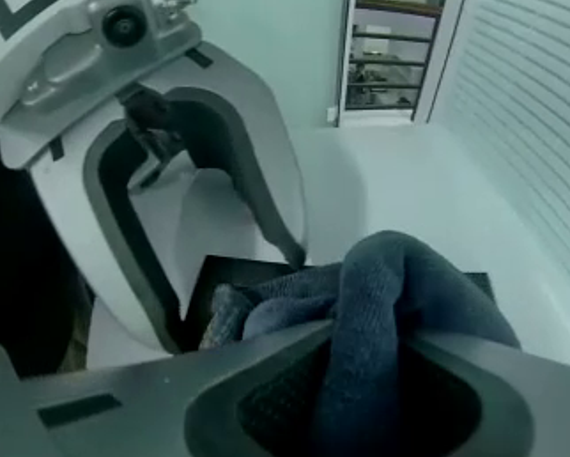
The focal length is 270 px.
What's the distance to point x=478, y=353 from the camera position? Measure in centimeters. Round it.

7cm or so.

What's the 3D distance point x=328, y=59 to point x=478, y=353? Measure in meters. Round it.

About 1.28m apart.

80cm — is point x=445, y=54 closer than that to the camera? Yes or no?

yes

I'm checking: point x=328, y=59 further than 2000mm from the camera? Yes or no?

no

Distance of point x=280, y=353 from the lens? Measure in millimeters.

It's 82mm away.

